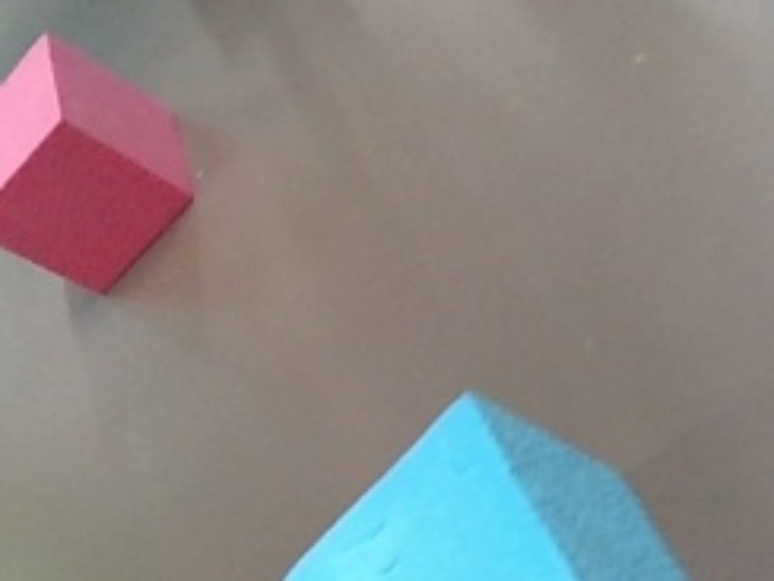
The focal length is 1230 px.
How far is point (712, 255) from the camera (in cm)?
30.9
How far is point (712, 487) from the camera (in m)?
0.285
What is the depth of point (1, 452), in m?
0.491
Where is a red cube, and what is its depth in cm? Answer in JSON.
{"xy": [77, 163], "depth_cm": 44.3}
